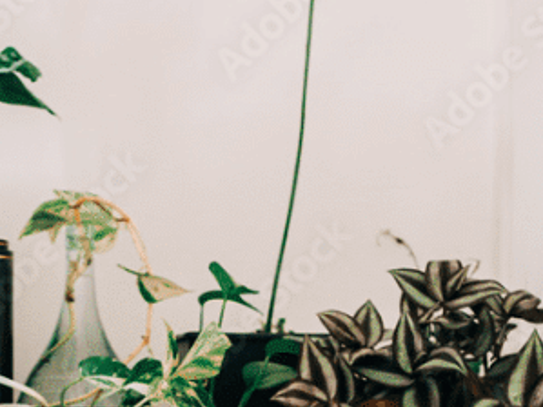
The distance between the lens and the glass bottle at <73, 335> is 1.72 meters.
